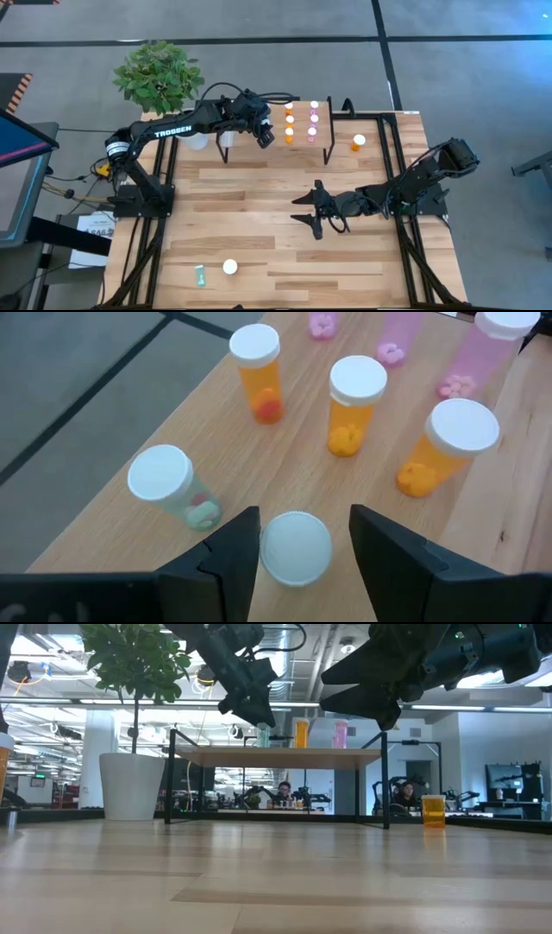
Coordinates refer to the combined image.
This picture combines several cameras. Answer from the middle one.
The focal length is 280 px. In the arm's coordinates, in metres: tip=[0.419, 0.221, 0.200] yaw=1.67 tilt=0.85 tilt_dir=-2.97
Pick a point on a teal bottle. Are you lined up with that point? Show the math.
Teal bottle: at (295, 550)
Going straight down, the gripper lands at: (305, 517)
Offset right in the picture ≈ -0.003 m
Offset up in the picture ≈ -0.014 m
Picture right, in the arm's axes = (cos(yaw), sin(yaw)) = (cos(1.67), sin(1.67)) = (-0.099, 0.995)
Picture up, in the arm's axes = (-sin(yaw), cos(yaw)) = (-0.995, -0.099)
Move = offset right × picture right + offset up × picture up = -0.003 × (-0.099, 0.995) + (-0.014) × (-0.995, -0.099) = (0.014, -0.002) m
Goal = tip + move = (0.419, 0.221) + (0.014, -0.002) = (0.433, 0.219) m
Distance to move = √(0.014² + (-0.002)²) = 0.014 m
Lined up (within 0.02 m)? 0.014 < 0.02, so yes
